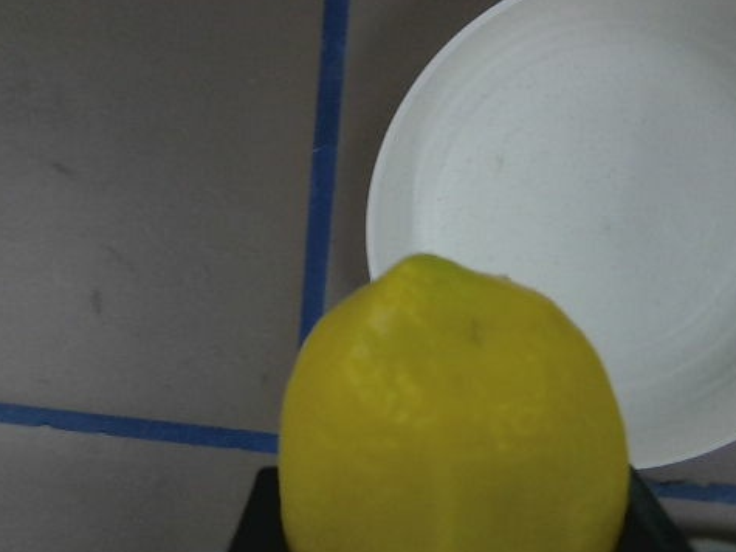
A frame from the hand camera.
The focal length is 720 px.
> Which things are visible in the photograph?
A yellow lemon-like object, a round white plate, strips of tape on a grey-brown surface, and dark gripper parts at the bottom edge are visible.
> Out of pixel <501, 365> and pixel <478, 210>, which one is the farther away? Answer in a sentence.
Comparing pixel <478, 210> and pixel <501, 365>, the more distant object is pixel <478, 210>.
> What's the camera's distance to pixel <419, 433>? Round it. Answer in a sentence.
The camera is separated from pixel <419, 433> by 0.13 metres.
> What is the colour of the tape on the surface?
Dark blue
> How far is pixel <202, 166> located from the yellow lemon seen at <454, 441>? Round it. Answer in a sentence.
The straight-line distance between pixel <202, 166> and the yellow lemon seen at <454, 441> is 0.21 metres.
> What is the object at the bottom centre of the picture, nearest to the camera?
It is a yellow object that looks like a lemon.
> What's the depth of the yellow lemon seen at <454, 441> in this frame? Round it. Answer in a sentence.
The camera is separated from the yellow lemon seen at <454, 441> by 0.13 metres.
